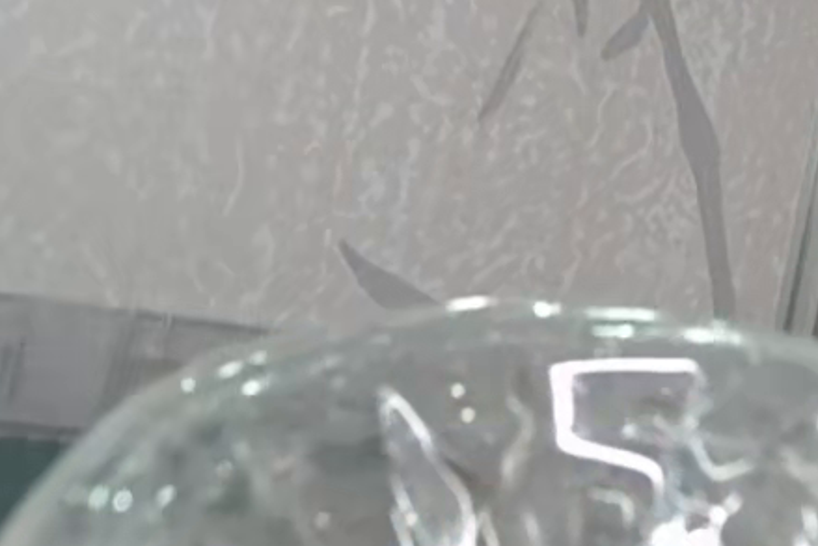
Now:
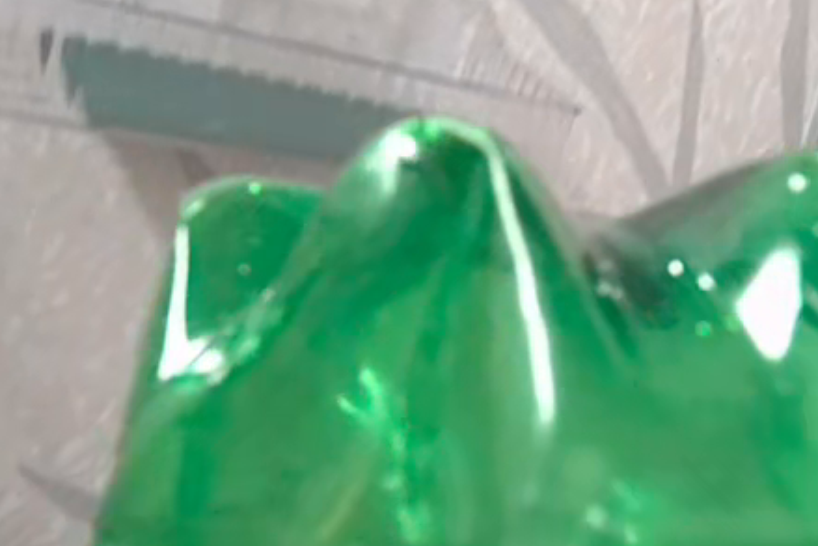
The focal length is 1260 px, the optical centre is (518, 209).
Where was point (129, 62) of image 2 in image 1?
[4, 450]
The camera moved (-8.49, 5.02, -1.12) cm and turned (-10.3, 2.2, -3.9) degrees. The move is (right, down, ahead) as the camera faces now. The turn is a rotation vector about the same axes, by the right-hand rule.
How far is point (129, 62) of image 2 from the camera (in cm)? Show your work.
In image 1: (4, 450)
Lens distortion: small, but non-square pixels can throw off triangulation
Depth ≈ 60.8 cm
